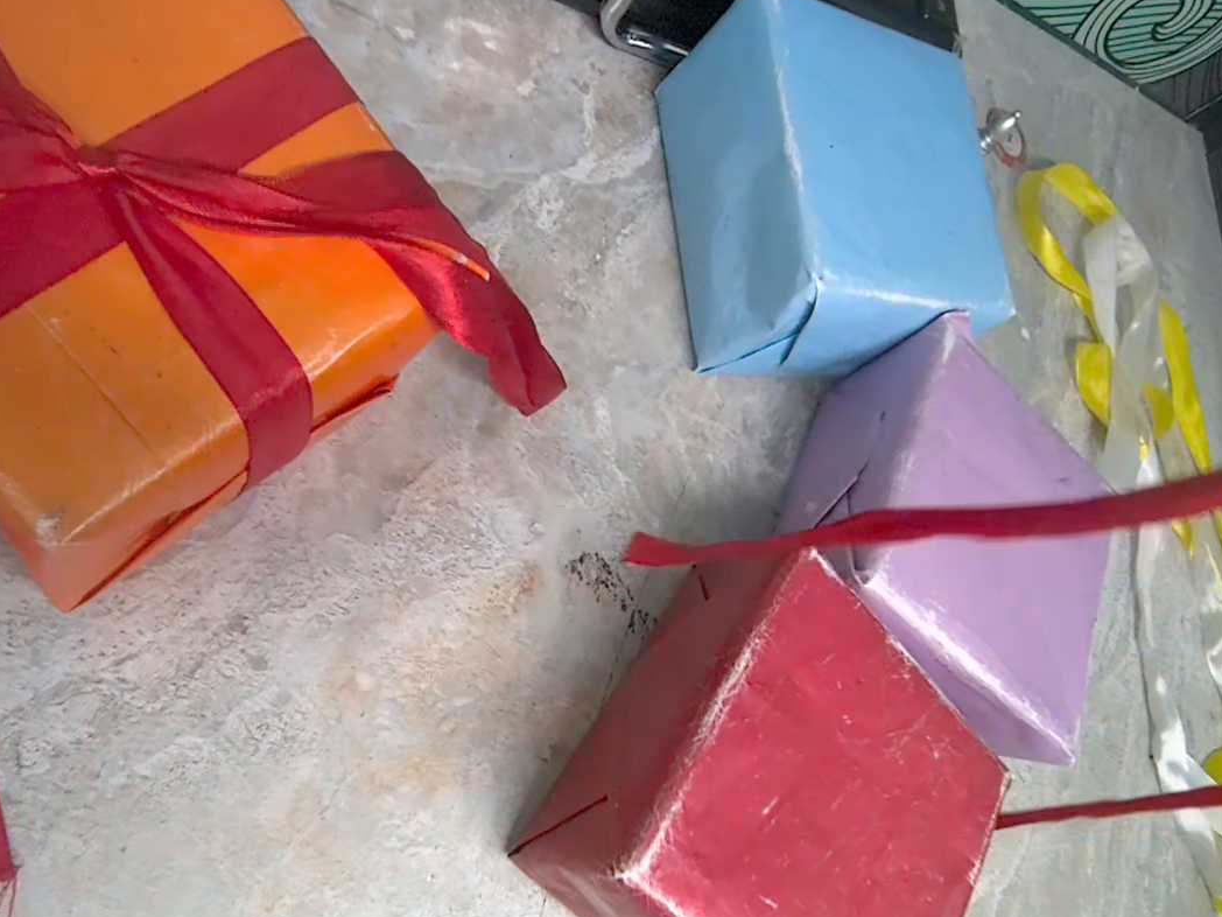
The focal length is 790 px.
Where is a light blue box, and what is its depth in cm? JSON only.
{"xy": [821, 130], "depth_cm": 32.1}
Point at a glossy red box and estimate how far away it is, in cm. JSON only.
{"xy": [766, 816], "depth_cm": 25.1}
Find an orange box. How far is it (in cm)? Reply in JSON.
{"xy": [75, 417], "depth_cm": 17.4}
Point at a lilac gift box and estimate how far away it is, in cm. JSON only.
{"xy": [922, 436], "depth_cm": 31.9}
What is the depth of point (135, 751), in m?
0.236
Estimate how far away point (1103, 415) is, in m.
0.525
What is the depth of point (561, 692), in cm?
30.7
